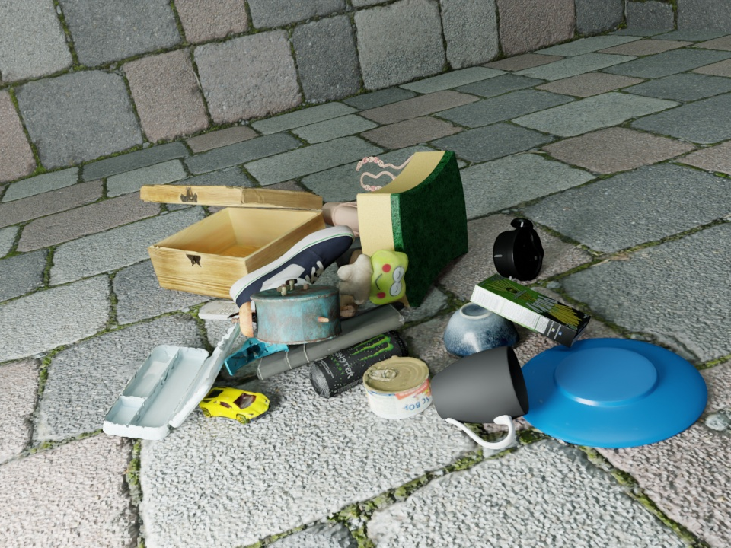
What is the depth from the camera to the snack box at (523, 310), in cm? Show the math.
Opposite edges: (477, 284), (581, 332)
Physical size across the view: about 15.9 cm
Size in pixels = sqrt((581 - 477)^2 + (332 - 284)^2) = 115 px
Focal length: about 700 px
Depth = focal length * physical size / size in pixels = 700 * 15.9 / 115 = 96.8 cm
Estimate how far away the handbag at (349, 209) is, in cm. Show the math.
Opposite edges: (413, 155), (357, 236)
Physical size across the view: about 20.1 cm
Size in pixels = sqrt((413 - 357)^2 + (236 - 155)^2) = 98 px
Depth = focal length * physical size / size in pixels = 700 * 20.1 / 98 = 143.6 cm
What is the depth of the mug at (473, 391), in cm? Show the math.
Opposite edges: (492, 348), (492, 449)
Physical size across the view: about 11.8 cm
Size in pixels = 449 - 348 = 101 px
Depth = focal length * physical size / size in pixels = 700 * 11.8 / 101 = 81.8 cm
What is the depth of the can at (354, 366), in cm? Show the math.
Opposite edges: (311, 385), (404, 341)
Physical size across the view: about 14.0 cm
Size in pixels = sqrt((404 - 311)^2 + (385 - 341)^2) = 103 px
Depth = focal length * physical size / size in pixels = 700 * 14.0 / 103 = 95.1 cm
